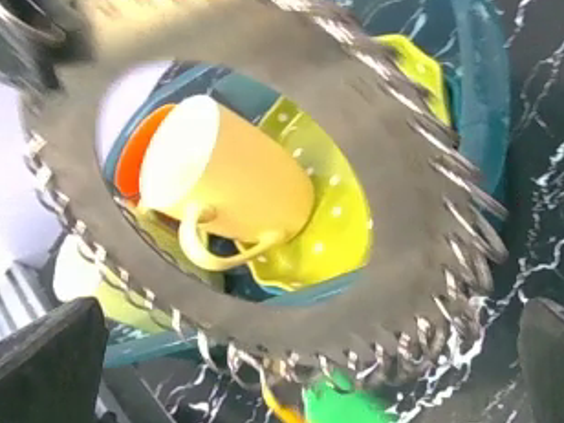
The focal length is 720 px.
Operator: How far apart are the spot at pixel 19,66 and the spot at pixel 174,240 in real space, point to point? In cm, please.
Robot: Approx. 34.9 cm
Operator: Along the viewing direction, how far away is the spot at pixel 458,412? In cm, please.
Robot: Approx. 39.2 cm
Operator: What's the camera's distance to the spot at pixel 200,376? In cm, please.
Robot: Approx. 55.8 cm
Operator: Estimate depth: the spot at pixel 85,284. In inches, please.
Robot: Approx. 20.0 in
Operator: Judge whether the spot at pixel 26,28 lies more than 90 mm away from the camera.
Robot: Yes
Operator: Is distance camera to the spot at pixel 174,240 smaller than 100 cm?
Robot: Yes
